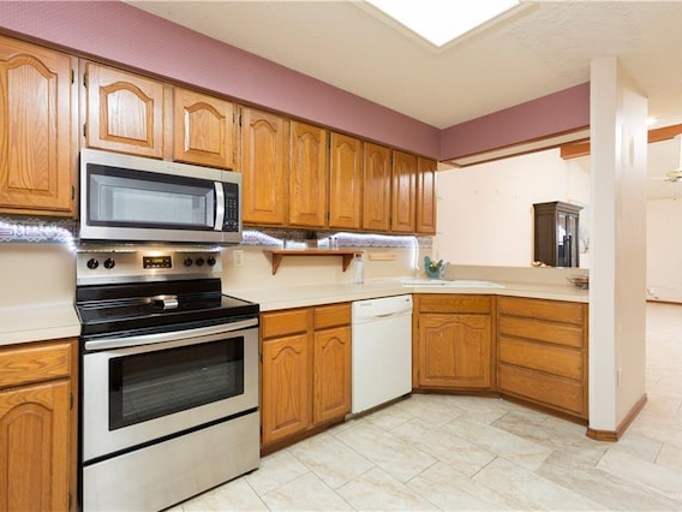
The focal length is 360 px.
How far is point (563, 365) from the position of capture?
2516mm

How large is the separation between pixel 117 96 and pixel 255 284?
139 centimetres

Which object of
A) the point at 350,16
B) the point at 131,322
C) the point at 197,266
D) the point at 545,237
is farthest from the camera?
the point at 545,237

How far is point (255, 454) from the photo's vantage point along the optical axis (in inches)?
80.1

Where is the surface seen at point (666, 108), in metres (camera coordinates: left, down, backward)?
(-2.78, -1.25, -3.00)

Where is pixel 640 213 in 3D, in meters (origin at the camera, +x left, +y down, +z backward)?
(-2.30, -0.33, -2.71)

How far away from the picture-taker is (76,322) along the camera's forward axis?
61.9 inches

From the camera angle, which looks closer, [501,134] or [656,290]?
[501,134]

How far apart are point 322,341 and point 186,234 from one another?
1053 mm

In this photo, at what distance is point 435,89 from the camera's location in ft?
9.03

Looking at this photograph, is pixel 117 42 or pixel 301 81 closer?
pixel 117 42

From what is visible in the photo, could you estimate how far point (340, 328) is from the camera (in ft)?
8.16

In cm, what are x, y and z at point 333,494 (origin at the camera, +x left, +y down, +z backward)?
(4, 120, -183)

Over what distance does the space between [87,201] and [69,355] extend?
0.72 meters

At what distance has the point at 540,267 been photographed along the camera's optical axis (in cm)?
333

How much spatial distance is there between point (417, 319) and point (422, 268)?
1055 mm

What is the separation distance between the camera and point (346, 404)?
253 centimetres

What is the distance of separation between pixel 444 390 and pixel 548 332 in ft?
3.10

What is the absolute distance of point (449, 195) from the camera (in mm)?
4197

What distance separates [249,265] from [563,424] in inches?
98.3

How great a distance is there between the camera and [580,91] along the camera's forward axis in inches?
101

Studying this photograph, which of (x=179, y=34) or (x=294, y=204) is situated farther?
(x=294, y=204)

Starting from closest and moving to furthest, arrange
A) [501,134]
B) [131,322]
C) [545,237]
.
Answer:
[131,322]
[501,134]
[545,237]
